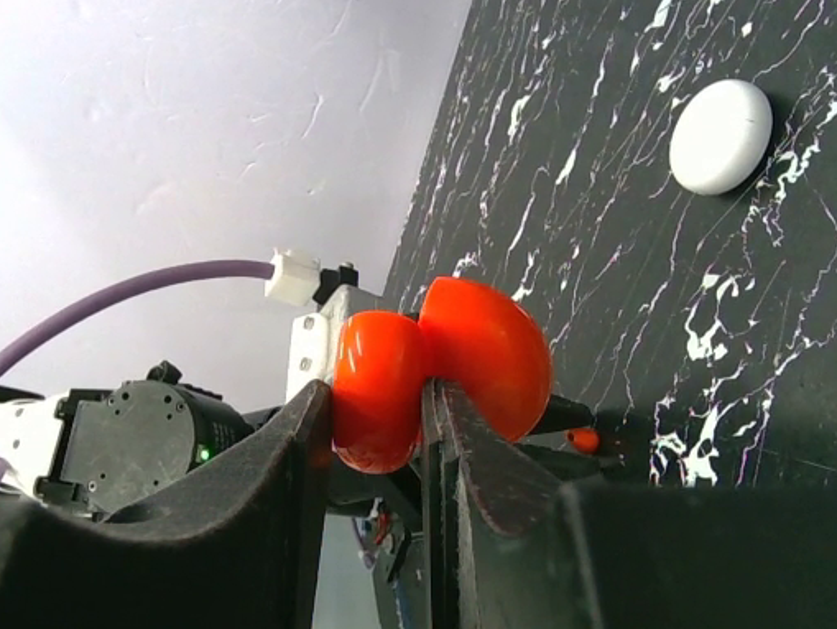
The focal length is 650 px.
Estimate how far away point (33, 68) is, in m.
0.72
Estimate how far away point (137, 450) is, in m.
0.26
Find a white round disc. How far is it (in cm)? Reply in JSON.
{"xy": [721, 135], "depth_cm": 27.1}
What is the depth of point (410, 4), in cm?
75.1
